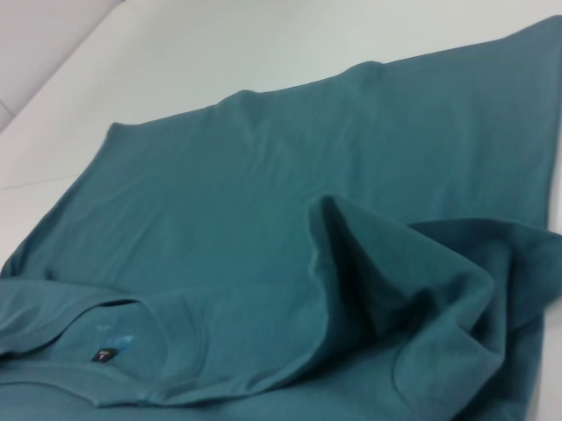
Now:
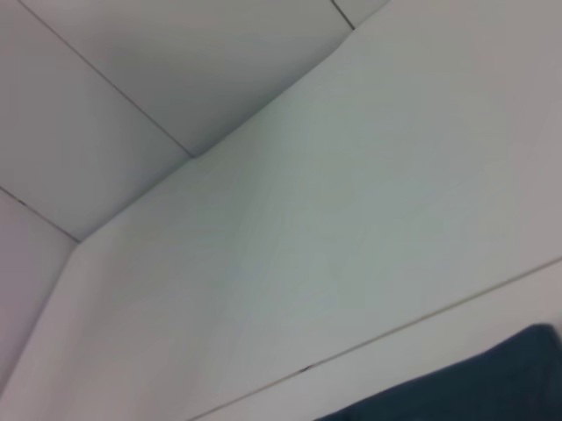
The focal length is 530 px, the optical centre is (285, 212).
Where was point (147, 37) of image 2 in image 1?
out of view
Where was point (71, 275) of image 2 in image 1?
[107, 28]
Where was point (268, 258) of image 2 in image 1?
[310, 39]
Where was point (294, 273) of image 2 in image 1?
[332, 54]
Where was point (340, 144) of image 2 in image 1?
out of view
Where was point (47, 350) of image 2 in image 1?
[71, 83]
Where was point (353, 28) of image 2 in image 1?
out of view
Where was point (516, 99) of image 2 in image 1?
out of view
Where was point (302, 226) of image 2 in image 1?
[354, 17]
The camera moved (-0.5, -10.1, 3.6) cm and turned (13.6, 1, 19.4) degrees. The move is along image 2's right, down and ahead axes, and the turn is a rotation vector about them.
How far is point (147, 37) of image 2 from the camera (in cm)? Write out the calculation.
In image 1: out of view, so can't triangulate
Depth: about 88.6 cm
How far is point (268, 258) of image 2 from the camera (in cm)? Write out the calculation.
In image 1: (310, 39)
Lens distortion: small
With the camera's turn undone = (310, 39) rotated by (-13.6, -1, -19.4) degrees = (264, 171)
Disparity in y = 171 - 258 = -87 px
Pixels from centre = 171 - 212 = -41 px
Depth = (focal length * move down - pixels from centre * move ahead) / disparity = (530 * (-10.1) - (-41) * 3.6) / (-87) = (-5353 - (-147.6)) / (-87) = -5205.4 / (-87) = 59.8 cm
